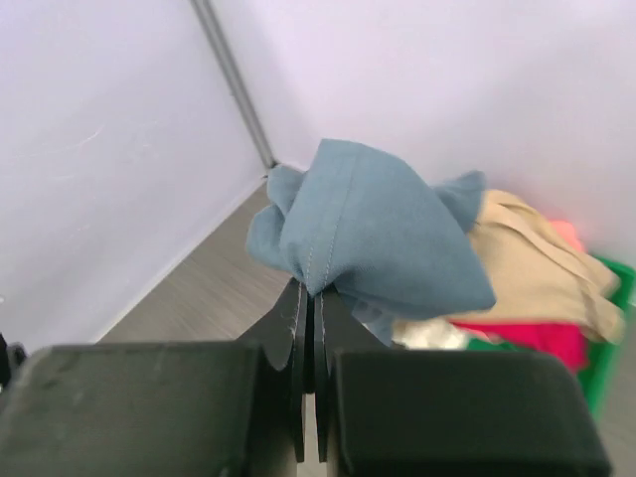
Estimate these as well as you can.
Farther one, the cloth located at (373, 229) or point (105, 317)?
point (105, 317)
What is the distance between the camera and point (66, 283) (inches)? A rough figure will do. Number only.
29
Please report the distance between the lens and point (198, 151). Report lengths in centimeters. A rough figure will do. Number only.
83
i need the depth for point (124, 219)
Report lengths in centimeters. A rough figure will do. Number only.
76
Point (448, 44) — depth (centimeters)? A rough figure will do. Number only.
48
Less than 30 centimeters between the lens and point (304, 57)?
No
